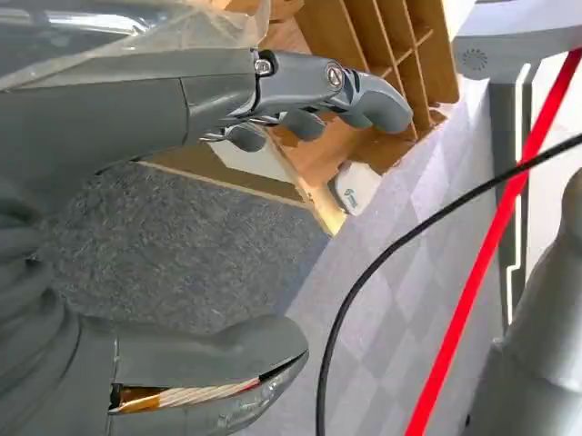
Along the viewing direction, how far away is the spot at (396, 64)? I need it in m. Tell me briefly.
The spot at (396, 64) lies at roughly 0.330 m from the camera.
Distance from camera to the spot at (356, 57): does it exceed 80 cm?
No
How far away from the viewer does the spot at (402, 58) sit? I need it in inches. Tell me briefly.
From where the picture was taken, the spot at (402, 58) is about 13.1 in away.
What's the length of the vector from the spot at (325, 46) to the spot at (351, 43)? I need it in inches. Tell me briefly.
The estimated distance from the spot at (351, 43) to the spot at (325, 46) is 1.1 in.
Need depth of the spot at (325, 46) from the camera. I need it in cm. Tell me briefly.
The estimated depth of the spot at (325, 46) from the camera is 33.1 cm.
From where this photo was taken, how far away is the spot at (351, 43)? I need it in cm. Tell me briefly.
From the lens, the spot at (351, 43) is about 31.2 cm away.
